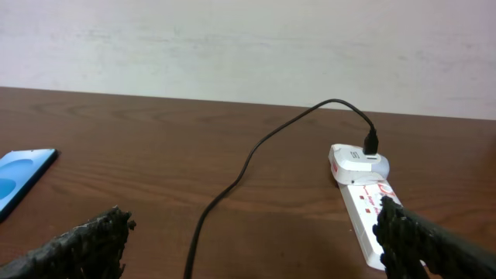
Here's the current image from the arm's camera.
The phone lies ahead of the gripper tips, along the gripper axis, by 24.6cm.
To line the gripper up with the phone, it needs to move 33.0cm to the left.
